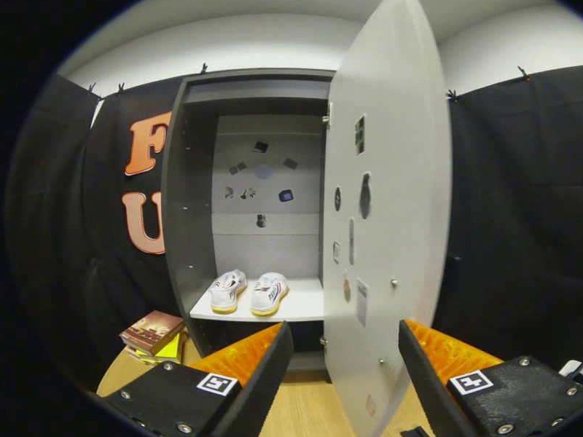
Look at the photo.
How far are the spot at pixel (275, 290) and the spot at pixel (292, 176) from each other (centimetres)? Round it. around 40 cm
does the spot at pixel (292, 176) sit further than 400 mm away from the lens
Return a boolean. true
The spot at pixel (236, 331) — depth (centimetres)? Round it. around 68 cm
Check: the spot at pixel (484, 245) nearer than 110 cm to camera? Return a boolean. true
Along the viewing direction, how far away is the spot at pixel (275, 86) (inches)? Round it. around 20 in
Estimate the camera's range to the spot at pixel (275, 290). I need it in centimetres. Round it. around 59 cm
